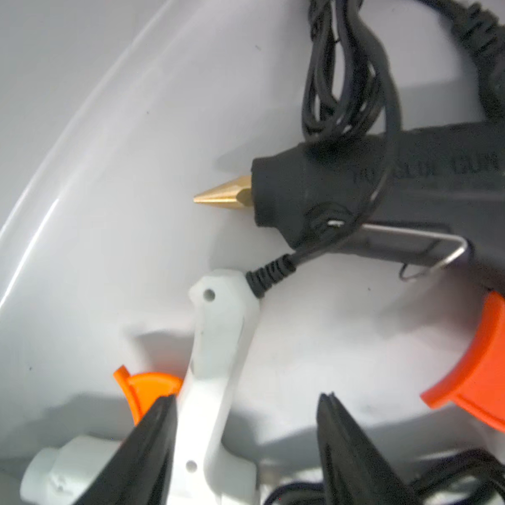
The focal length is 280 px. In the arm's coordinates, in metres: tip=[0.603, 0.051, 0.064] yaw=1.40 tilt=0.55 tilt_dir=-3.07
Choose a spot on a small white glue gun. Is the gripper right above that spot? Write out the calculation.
Small white glue gun: at (219, 349)
Where the gripper would land: (257, 373)
Error right in the picture ≈ -0.012 m
Error up in the picture ≈ 0.016 m
Picture right, in the arm's axes = (cos(yaw), sin(yaw)) = (cos(1.40), sin(1.40)) = (0.170, 0.985)
Picture up, in the arm's axes = (-sin(yaw), cos(yaw)) = (-0.985, 0.170)
Move = error right × picture right + error up × picture up = -0.012 × (0.170, 0.985) + 0.016 × (-0.985, 0.170) = (-0.018, -0.009) m
Target = tip + move = (0.603, 0.051) + (-0.018, -0.009) = (0.585, 0.042) m
Distance to move = √((-0.018)² + (-0.009)²) = 0.02012 m
Lined up (within 0.02 m)? 0.02012 ≥ 0.02, so no
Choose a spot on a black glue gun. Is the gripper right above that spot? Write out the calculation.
Black glue gun: at (460, 196)
Where the gripper would land: (257, 373)
Error right in the picture ≈ 0.064 m
Error up in the picture ≈ 0.065 m
Picture right, in the arm's axes = (cos(yaw), sin(yaw)) = (cos(1.40), sin(1.40)) = (0.170, 0.985)
Picture up, in the arm's axes = (-sin(yaw), cos(yaw)) = (-0.985, 0.170)
Move = error right × picture right + error up × picture up = 0.064 × (0.170, 0.985) + 0.065 × (-0.985, 0.170) = (-0.053, 0.074) m
Target = tip + move = (0.603, 0.051) + (-0.053, 0.074) = (0.550, 0.125) m
Distance to move = √((-0.053)² + 0.074²) = 0.091 m
Lined up (within 0.02 m)? 0.091 ≥ 0.02, so no
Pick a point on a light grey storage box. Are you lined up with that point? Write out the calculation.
Light grey storage box: at (23, 175)
Where the gripper would land: (257, 373)
Error right in the picture ≈ -0.101 m
Error up in the picture ≈ 0.082 m
Picture right, in the arm's axes = (cos(yaw), sin(yaw)) = (cos(1.40), sin(1.40)) = (0.170, 0.985)
Picture up, in the arm's axes = (-sin(yaw), cos(yaw)) = (-0.985, 0.170)
Move = error right × picture right + error up × picture up = -0.101 × (0.170, 0.985) + 0.082 × (-0.985, 0.170) = (-0.098, -0.086) m
Target = tip + move = (0.603, 0.051) + (-0.098, -0.086) = (0.505, -0.035) m
Distance to move = √((-0.098)² + (-0.086)²) = 0.130 m
Lined up (within 0.02 m)? 0.130 ≥ 0.02, so no
